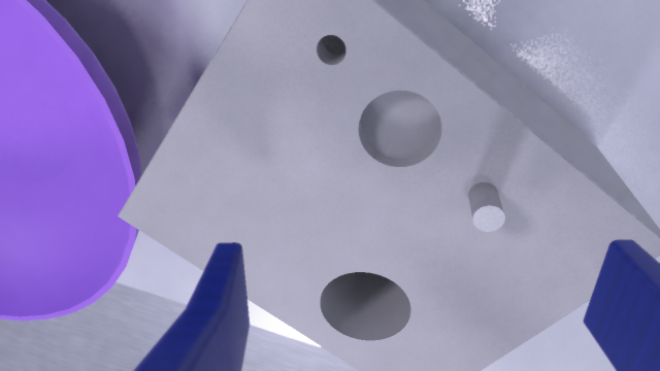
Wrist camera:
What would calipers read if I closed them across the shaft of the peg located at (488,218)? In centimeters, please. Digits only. 0.9
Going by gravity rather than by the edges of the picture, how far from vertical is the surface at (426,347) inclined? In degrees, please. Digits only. 90
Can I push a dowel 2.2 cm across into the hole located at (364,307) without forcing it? yes
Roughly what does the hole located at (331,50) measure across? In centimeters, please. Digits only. 0.8
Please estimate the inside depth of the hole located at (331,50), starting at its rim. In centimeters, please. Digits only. 1.1
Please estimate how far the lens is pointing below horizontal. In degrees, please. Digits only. 59
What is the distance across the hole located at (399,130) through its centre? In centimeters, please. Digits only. 2.5
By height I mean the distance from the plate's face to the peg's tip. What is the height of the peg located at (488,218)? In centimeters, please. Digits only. 1.4
